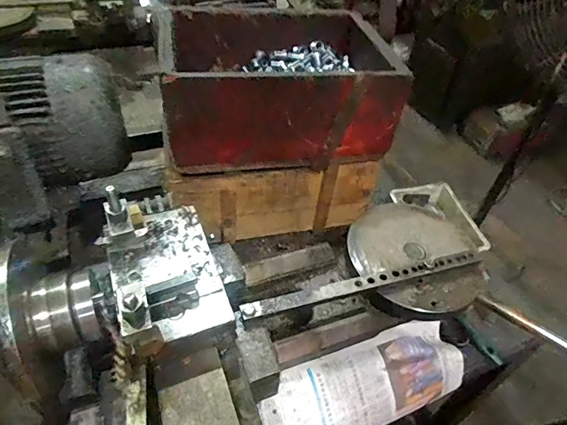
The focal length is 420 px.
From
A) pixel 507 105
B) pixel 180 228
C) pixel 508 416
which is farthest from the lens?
pixel 507 105

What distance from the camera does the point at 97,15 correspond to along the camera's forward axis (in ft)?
3.499

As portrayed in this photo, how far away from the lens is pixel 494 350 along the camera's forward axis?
0.638m

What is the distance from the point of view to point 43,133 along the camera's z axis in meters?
0.572

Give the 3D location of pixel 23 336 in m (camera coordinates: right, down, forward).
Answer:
(-0.216, 0.103, 0.345)

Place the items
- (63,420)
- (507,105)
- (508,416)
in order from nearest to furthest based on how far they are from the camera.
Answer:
(63,420) < (508,416) < (507,105)

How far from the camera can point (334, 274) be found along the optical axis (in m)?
0.601

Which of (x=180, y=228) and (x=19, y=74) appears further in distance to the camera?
(x=19, y=74)

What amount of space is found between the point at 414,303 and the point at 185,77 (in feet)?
1.341

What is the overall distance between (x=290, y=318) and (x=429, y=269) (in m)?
0.232

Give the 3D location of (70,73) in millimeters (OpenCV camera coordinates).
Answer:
(-303, -196, 589)

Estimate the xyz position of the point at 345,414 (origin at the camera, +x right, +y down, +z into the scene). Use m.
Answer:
(0.082, 0.268, 0.553)

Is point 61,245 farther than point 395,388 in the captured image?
Yes

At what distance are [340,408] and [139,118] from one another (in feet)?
2.799

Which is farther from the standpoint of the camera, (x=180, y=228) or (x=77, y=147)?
(x=77, y=147)

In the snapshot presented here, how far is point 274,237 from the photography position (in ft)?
2.544

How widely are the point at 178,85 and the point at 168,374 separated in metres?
0.342

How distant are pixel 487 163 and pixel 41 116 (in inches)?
90.24

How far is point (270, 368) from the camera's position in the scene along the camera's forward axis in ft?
1.506

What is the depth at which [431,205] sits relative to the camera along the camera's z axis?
0.850 meters

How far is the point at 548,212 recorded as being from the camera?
2065 mm

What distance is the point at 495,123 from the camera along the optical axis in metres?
2.233

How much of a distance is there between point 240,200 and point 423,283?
30.9cm
